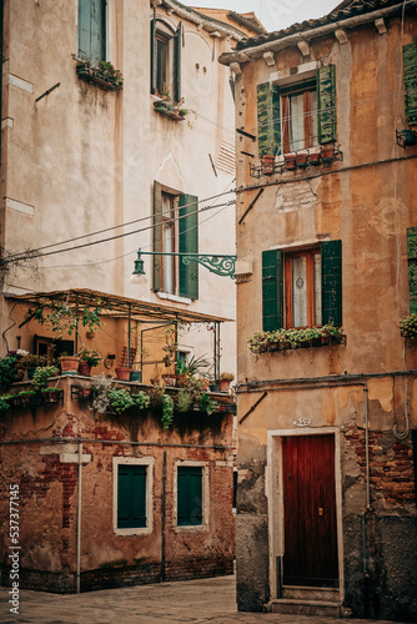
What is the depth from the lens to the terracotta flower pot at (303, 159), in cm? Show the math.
Opposite edges: (302, 150), (302, 167)
True size across the line of sight ≈ 28.1 cm
Apparent size = 167 − 150 = 17 px
Focal length ≈ 870 px
Depth = focal length × true size / apparent size = 870 × 28.1 / 17 = 1438.1 cm
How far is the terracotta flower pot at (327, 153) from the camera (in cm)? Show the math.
Opposite edges: (328, 143), (328, 163)
True size across the line of sight ≈ 31.6 cm
Apparent size = 163 − 143 = 20 px
Depth = focal length × true size / apparent size = 870 × 31.6 / 20 = 1374.6 cm
